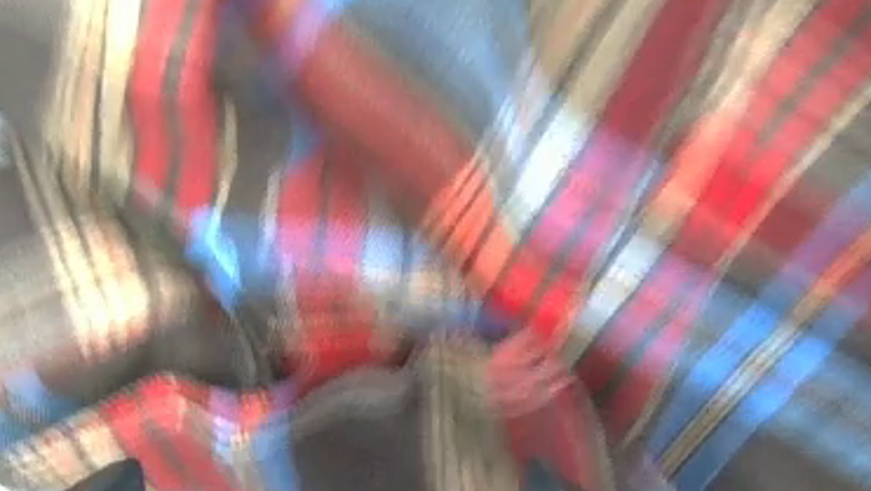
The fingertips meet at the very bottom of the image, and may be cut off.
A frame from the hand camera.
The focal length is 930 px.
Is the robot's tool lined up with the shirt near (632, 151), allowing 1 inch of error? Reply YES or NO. NO
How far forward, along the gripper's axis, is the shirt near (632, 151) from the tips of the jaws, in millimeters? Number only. 76
